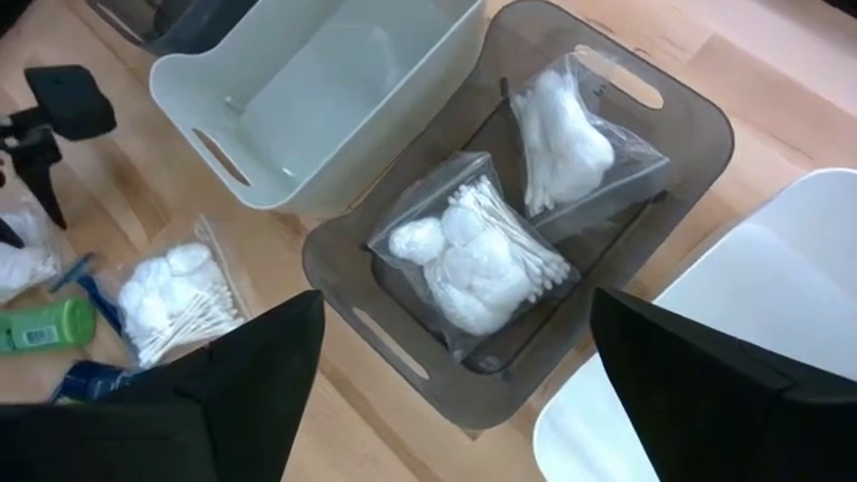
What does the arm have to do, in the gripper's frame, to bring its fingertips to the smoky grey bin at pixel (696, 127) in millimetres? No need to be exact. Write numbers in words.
right by one hundred twenty millimetres, then up by thirty-three millimetres, then forward by one hundred nineteen millimetres

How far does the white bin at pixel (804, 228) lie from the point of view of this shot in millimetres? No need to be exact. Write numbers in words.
two hundred twenty-nine millimetres

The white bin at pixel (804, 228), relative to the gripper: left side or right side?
right

